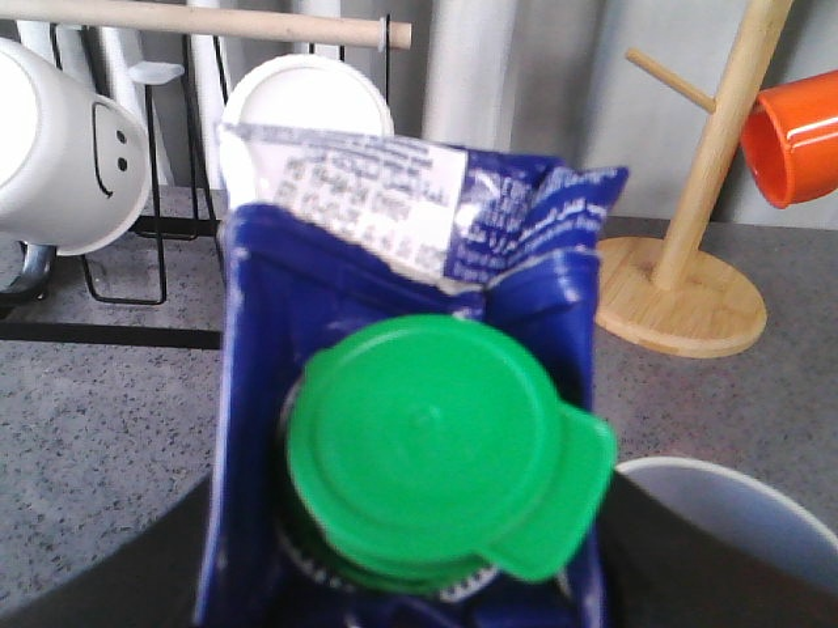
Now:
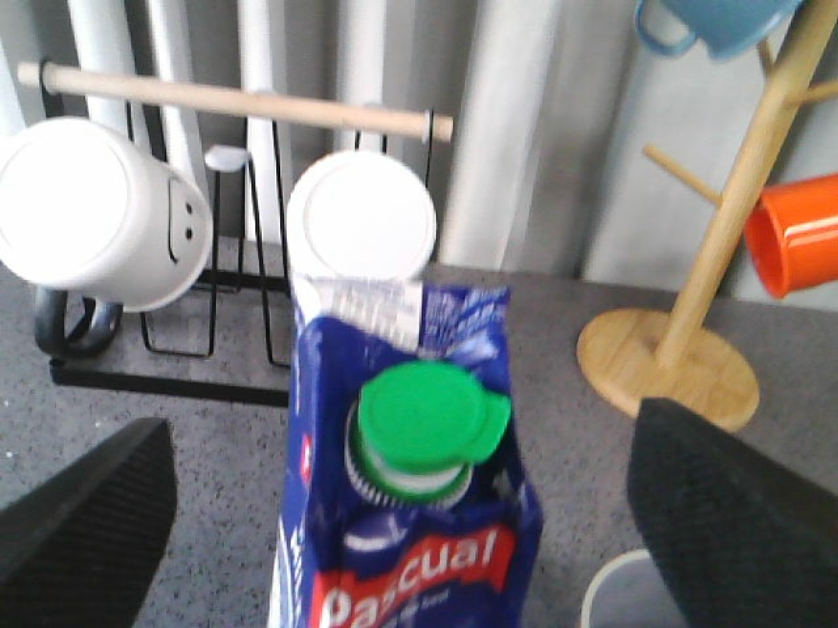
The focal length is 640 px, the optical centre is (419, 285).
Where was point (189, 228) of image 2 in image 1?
[122, 158]
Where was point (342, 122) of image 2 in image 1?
[288, 33]
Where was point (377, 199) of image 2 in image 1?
[328, 106]
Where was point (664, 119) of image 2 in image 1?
[651, 30]
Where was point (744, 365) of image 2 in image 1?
[747, 290]
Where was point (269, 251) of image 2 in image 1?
hidden
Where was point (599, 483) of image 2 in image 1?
hidden
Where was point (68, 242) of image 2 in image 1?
out of view
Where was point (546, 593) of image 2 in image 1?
hidden
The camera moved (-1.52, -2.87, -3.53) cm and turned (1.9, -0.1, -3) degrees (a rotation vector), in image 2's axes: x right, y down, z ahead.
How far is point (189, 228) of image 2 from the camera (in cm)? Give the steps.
In image 1: (122, 158)
Lens distortion: small
Without the rotation = (122, 158) rotated by (-1.9, 0.1, 3) degrees = (132, 165)
Disparity in y = 165 - 228 = -63 px
Pixels from centre = 165 - 285 = -120 px
Depth = (focal length × move down - pixels from centre × move ahead) / disparity = (640 × (-2.87) - (-120) × (-3.53)) / (-63) = (-1836.8 - 423.6) / (-63) = -2260.4 / (-63) = 35.9 cm
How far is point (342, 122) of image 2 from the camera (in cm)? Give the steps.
In image 1: (288, 33)
Lens distortion: small
Without the rotation = (288, 33) rotated by (-1.9, 0.1, 3) degrees = (303, 51)
Disparity in y = 51 - 122 = -71 px
Pixels from centre = 51 - 285 = -234 px
Depth = (focal length × move down - pixels from centre × move ahead) / disparity = (640 × (-2.87) - (-234) × (-3.53)) / (-71) = (-1836.8 - 826.02) / (-71) = -2662.82 / (-71) = 37.5 cm
